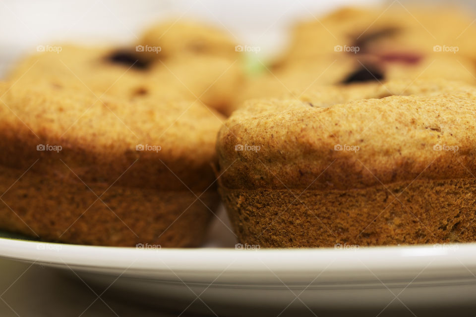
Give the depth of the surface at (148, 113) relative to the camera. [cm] approx. 15.7cm
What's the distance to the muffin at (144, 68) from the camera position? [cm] approx. 20.2cm
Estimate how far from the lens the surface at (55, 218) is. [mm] approx. 154mm
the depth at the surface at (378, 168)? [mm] approx. 130mm
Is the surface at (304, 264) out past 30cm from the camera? no
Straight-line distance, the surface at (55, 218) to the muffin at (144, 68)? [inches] approx. 2.6in
